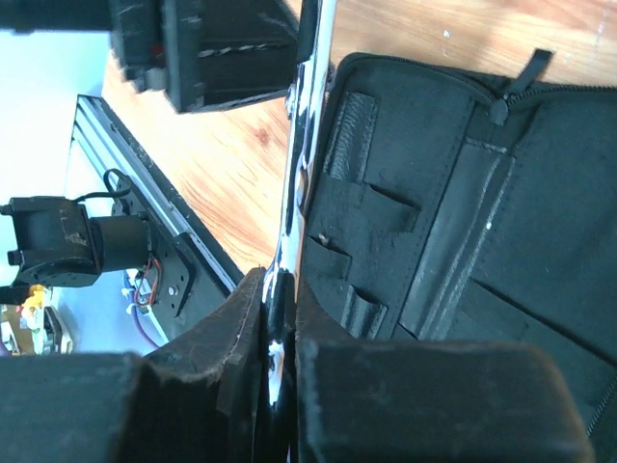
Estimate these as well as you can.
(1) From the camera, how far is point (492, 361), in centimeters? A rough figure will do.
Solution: About 3 cm.
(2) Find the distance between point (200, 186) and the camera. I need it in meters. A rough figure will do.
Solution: Point (200, 186) sits about 0.41 m away.
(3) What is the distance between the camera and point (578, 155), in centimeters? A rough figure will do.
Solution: Approximately 18 cm.
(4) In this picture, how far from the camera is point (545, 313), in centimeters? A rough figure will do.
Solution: The depth is 19 cm.
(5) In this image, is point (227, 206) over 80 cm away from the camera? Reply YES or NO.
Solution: NO
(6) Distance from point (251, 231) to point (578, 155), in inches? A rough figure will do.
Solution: About 10 in, straight-line.
